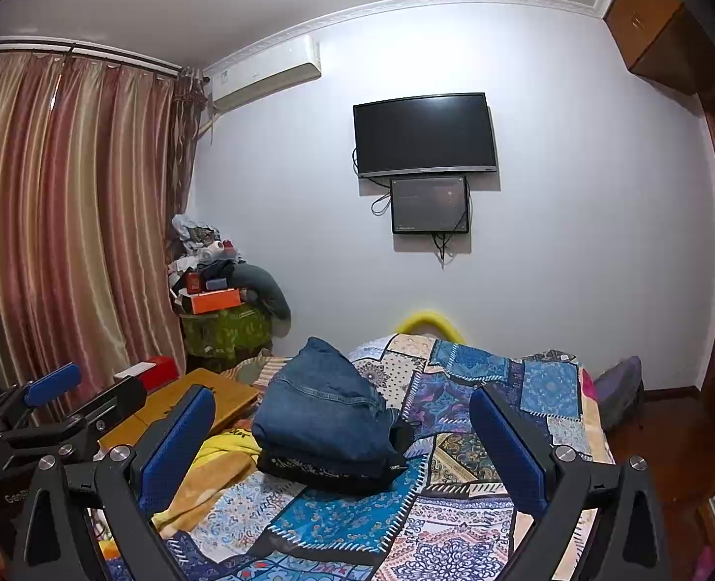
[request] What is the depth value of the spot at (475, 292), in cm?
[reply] Its depth is about 150.2 cm.
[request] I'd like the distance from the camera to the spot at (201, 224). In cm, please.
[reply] The spot at (201, 224) sits about 197.0 cm away.
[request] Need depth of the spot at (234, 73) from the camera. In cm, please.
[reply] It's about 156.7 cm away.
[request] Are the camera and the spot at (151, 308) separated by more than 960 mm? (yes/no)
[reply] yes
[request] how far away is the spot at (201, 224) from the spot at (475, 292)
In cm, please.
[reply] ~187.2 cm
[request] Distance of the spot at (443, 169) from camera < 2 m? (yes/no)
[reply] yes
